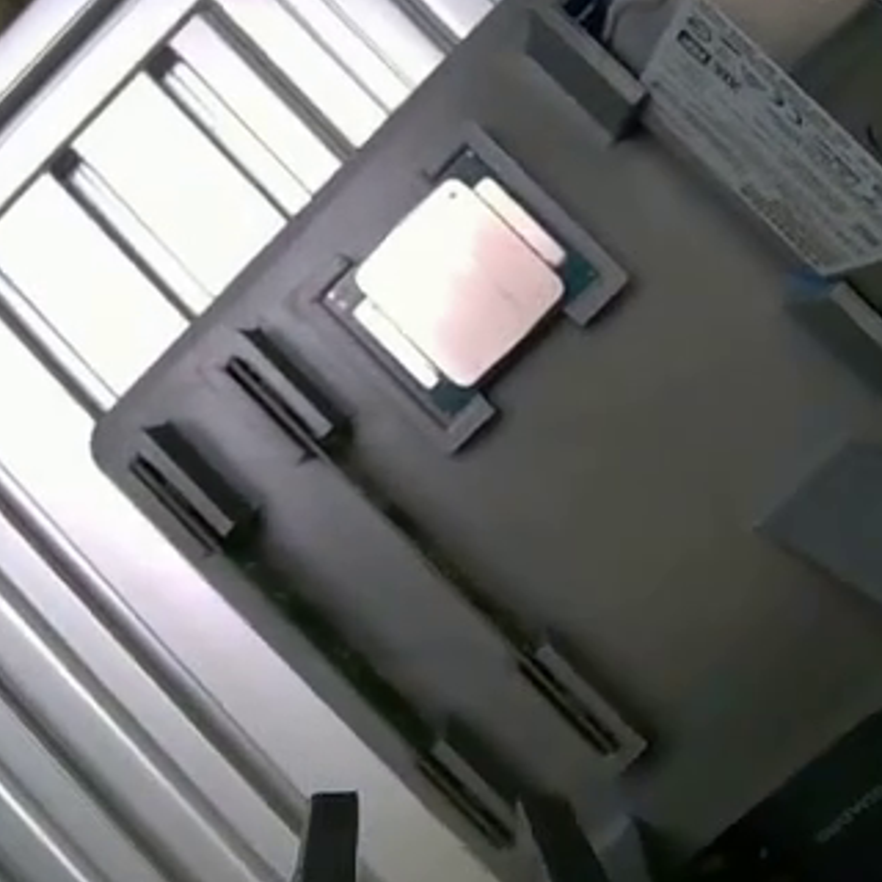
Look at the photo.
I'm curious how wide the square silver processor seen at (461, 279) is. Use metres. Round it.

approx. 0.04 m

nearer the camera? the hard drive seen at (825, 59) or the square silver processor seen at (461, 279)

the hard drive

